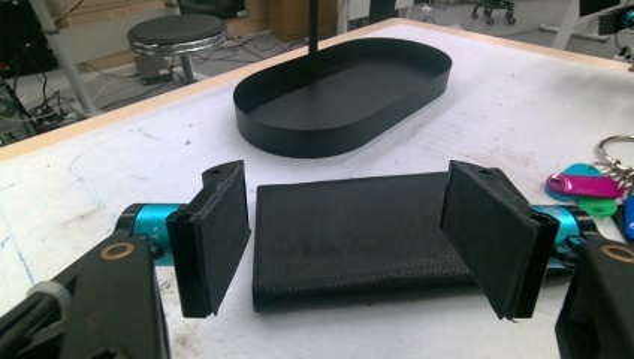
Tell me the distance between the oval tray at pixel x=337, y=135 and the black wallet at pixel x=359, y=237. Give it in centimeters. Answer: 10.7 centimeters
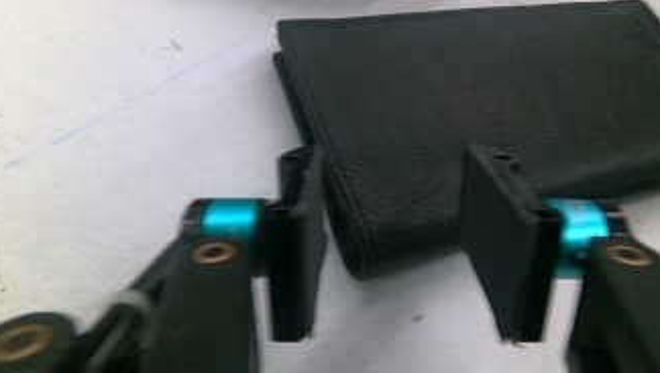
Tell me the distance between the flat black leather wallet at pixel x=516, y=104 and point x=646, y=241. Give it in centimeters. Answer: 7.1 centimeters
